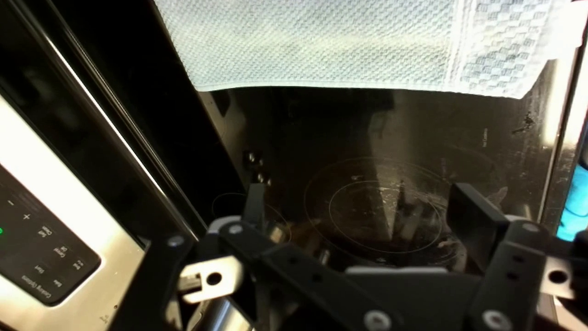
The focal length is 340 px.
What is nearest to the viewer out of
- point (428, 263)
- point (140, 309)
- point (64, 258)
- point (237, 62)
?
point (140, 309)

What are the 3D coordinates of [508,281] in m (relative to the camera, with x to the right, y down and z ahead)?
(0.053, 0.029, 0.085)

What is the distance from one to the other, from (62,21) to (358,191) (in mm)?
442

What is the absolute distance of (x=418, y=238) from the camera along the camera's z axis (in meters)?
0.470

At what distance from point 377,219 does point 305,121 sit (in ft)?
0.593

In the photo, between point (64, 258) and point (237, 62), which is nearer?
point (237, 62)

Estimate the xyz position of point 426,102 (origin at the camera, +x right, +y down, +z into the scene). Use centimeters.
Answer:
(12.8, -6.3, 33.2)

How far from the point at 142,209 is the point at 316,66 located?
38.8cm

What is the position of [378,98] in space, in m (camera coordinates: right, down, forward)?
(0.085, -0.070, 0.346)

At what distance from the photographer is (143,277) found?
9.3cm

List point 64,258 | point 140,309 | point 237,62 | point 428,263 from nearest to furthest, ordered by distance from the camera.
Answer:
point 140,309 < point 237,62 < point 64,258 < point 428,263

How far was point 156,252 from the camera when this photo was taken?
10.4 cm

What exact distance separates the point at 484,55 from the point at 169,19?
0.292 meters

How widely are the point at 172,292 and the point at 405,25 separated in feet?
0.880

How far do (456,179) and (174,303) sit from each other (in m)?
0.365

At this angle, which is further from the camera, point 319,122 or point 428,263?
point 428,263

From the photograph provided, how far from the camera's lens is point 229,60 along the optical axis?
14.11 inches

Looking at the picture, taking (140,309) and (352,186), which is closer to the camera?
(140,309)

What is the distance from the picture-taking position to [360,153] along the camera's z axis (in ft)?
1.326

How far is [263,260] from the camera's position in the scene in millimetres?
93

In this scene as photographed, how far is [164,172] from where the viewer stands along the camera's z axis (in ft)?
1.905

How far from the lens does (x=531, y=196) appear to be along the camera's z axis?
14.27 inches

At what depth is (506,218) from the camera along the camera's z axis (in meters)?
0.127
